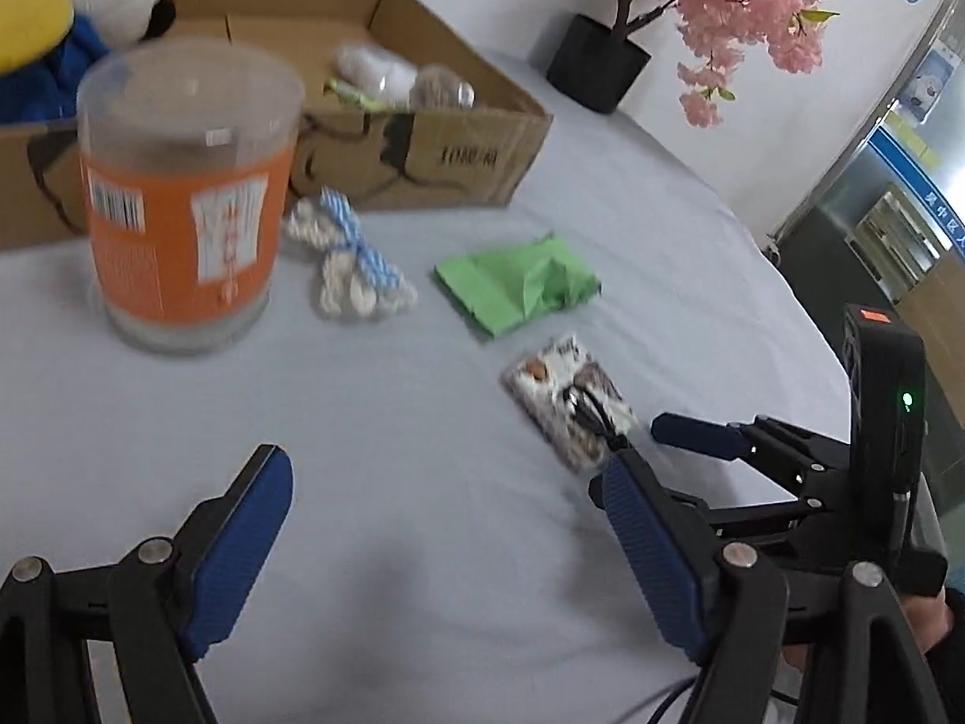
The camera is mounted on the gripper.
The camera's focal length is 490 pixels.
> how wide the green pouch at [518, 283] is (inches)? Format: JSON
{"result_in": 1.8}
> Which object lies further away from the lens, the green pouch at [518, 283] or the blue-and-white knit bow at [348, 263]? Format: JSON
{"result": "green pouch"}
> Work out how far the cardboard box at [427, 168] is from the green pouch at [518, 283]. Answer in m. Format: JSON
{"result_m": 0.086}
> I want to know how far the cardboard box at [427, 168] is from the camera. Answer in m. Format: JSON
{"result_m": 0.275}
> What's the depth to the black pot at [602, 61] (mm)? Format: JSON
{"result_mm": 554}
